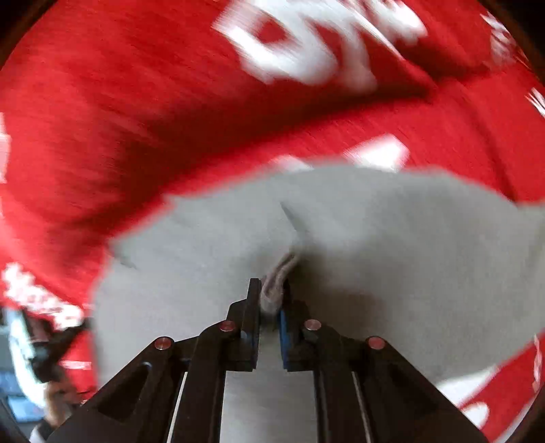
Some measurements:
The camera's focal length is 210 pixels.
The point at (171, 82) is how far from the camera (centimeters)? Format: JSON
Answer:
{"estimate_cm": 11.0}
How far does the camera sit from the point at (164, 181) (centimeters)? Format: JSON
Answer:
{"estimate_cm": 20.4}
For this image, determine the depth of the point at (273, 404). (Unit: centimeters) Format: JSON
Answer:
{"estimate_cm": 11.4}
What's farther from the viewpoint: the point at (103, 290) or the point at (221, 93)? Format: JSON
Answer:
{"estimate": "point at (103, 290)"}
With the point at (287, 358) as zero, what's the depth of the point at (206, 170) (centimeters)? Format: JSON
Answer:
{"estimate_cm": 12.9}
